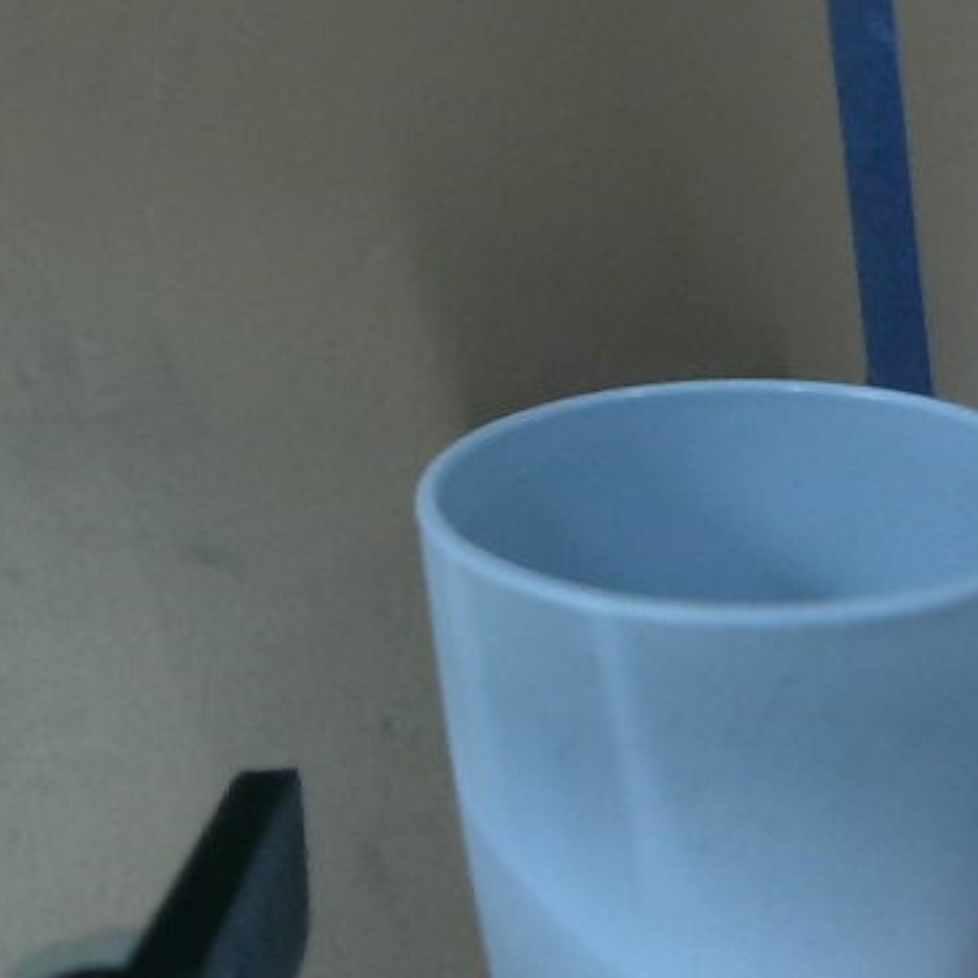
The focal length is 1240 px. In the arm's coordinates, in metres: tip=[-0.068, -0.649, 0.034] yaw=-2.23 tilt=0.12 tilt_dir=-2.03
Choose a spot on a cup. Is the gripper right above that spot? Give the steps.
Cup: at (755, 616)
Where the gripper would land: (678, 788)
Error right in the image: about 0.001 m
Error up in the image: about 0.034 m
Image right, in the arm's axes = (cos(yaw), sin(yaw)) = (cos(-2.23), sin(-2.23)) = (-0.612, -0.790)
Image up, in the arm's axes = (-sin(yaw), cos(yaw)) = (0.790, -0.612)
Move = error right * image right + error up * image up = 0.001 * (-0.612, -0.790) + 0.034 * (0.790, -0.612) = (0.026, -0.022) m
Goal = tip + move = (-0.068, -0.649) + (0.026, -0.022) = (-0.042, -0.671) m
Distance to move = sqrt(0.026^2 + (-0.022)^2) = 0.034 m
Lined up (within 0.02 m)? 0.034 >= 0.02, so no
